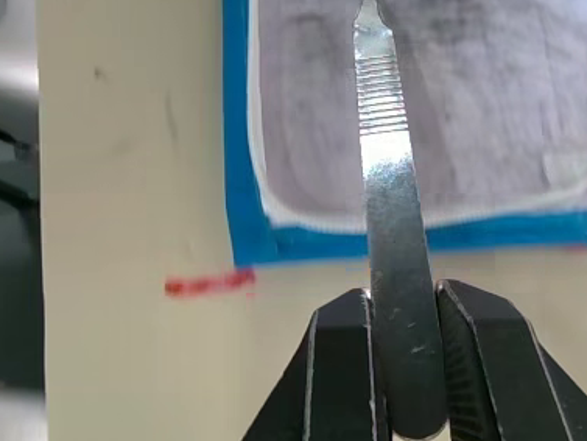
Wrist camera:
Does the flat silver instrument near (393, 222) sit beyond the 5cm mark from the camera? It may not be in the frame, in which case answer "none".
Yes
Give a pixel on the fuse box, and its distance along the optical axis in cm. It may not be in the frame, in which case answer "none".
none
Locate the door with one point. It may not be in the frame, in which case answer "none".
none
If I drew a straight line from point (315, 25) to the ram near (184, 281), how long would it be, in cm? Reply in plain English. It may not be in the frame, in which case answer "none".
none
